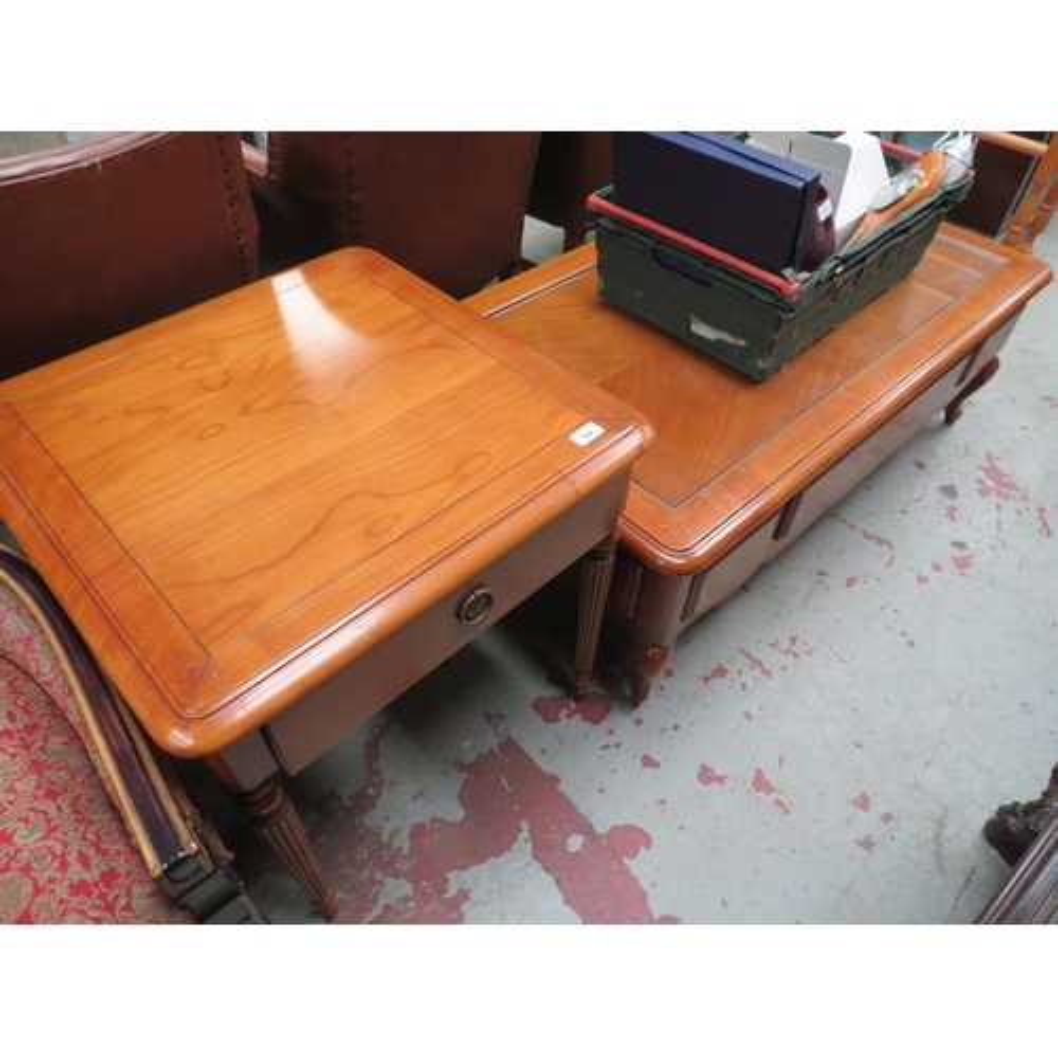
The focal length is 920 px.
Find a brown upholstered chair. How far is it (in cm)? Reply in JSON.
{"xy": [396, 199], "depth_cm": 157.6}
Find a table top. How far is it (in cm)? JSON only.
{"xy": [748, 415], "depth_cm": 136.7}
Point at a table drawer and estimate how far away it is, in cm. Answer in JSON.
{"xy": [443, 629], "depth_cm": 99.2}
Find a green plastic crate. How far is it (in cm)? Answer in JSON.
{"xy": [750, 293], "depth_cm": 131.4}
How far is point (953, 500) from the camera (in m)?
1.88
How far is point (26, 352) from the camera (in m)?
1.23
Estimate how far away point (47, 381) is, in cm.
107.1
